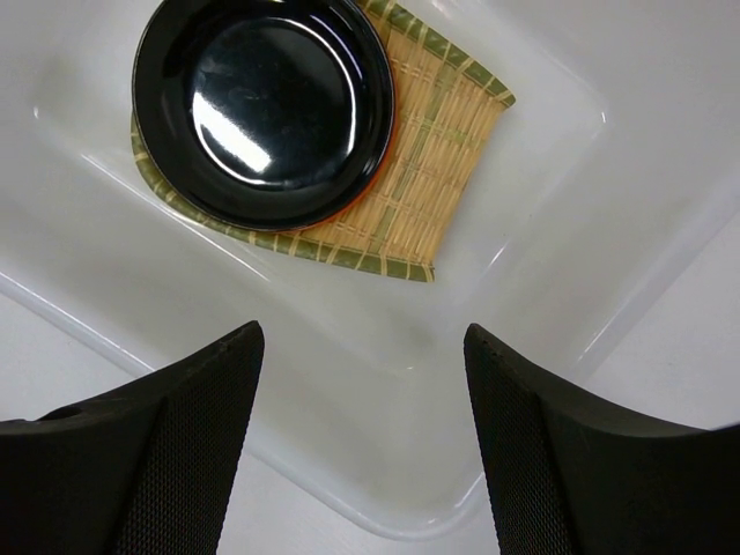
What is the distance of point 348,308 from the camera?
1.091 feet

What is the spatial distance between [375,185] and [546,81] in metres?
0.134

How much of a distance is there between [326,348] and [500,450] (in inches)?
9.48

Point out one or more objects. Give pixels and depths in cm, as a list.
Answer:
- glossy black plate (264, 106): 27.1 cm
- bamboo tray (434, 150): 28.4 cm
- plastic bin (347, 382): 32.6 cm

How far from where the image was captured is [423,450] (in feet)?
0.838

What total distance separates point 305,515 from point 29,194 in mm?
304

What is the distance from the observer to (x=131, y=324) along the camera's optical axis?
228 millimetres

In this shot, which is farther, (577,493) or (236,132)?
(236,132)

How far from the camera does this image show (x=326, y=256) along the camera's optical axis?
289mm

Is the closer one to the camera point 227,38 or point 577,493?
point 577,493

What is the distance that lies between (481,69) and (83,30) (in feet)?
0.850

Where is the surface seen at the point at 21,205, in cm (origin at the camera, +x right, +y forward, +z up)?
(-19.1, 23.8, 3.7)

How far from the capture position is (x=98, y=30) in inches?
11.60

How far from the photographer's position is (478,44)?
0.965 ft

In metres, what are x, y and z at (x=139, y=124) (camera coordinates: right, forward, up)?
(-0.142, 0.265, 0.088)

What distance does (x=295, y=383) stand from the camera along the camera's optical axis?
29.5 centimetres

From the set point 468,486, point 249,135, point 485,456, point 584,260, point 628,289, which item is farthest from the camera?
point 249,135

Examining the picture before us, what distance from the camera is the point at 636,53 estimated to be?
0.257 m
